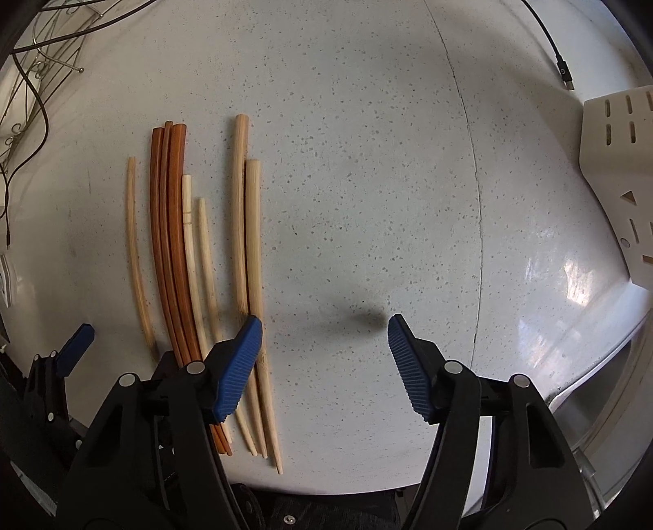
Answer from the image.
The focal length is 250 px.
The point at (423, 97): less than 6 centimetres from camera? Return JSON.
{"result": false}

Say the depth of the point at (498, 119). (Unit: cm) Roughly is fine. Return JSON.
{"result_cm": 10}

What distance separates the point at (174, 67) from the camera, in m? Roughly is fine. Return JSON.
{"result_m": 0.10}

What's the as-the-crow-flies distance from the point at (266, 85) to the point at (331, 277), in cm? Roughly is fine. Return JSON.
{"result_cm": 11}

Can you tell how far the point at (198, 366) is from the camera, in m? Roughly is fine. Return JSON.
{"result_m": 0.08}

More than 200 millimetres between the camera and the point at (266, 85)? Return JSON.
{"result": false}

